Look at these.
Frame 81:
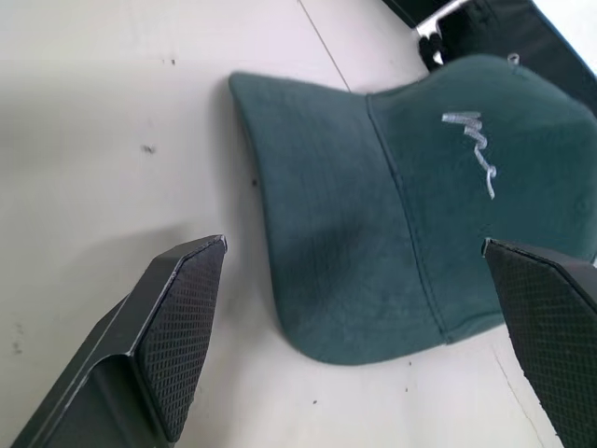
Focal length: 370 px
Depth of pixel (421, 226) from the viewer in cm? roughly 18.7 cm
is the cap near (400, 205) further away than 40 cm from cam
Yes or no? no
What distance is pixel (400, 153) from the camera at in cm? roughly 19.1 cm
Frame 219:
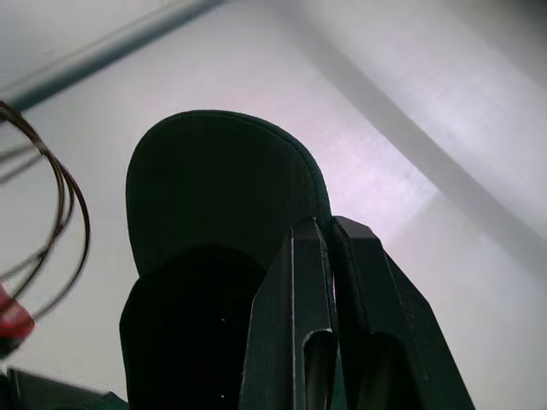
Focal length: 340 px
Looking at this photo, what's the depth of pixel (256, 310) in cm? roughly 7.0 cm
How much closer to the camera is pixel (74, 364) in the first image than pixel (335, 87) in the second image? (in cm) 74.6 cm
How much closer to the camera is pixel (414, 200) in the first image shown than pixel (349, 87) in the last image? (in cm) 61.0 cm
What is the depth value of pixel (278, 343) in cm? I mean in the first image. roughly 14.0 cm
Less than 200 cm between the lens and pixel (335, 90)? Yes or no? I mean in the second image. yes
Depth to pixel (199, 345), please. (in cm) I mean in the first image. roughly 8.1 cm
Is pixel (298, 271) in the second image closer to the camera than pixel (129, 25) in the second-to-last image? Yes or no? yes
